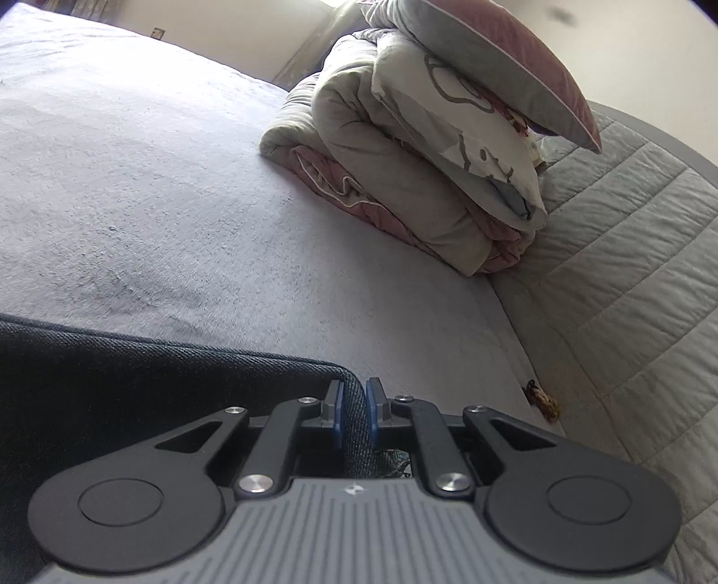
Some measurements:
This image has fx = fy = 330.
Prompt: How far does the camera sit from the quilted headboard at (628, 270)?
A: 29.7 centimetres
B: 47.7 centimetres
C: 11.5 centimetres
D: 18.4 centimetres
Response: B

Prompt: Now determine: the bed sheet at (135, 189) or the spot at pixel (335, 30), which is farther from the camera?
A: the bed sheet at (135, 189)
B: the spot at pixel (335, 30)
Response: B

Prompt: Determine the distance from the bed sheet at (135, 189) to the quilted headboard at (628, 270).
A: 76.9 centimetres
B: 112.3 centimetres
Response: A

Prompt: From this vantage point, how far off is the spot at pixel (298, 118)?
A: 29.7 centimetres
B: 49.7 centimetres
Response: B

